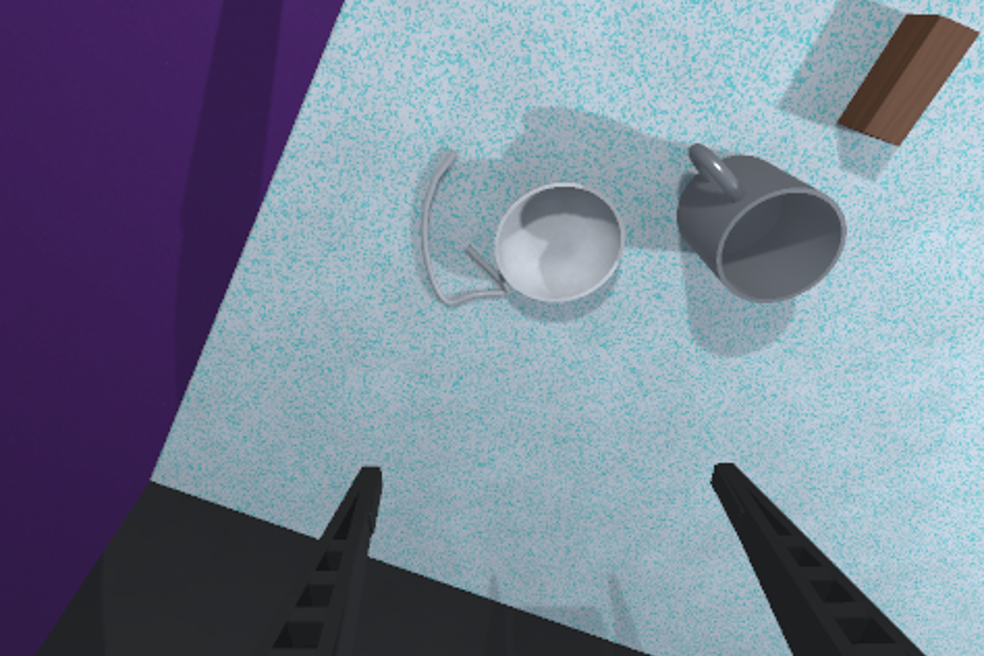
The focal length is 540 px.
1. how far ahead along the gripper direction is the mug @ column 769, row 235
About 28.5cm
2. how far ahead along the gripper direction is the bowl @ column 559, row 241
About 28.9cm
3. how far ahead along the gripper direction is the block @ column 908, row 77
About 25.9cm
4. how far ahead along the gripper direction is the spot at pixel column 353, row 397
About 29.8cm
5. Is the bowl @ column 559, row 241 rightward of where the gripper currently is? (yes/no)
Yes
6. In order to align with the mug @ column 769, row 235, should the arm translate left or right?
Right
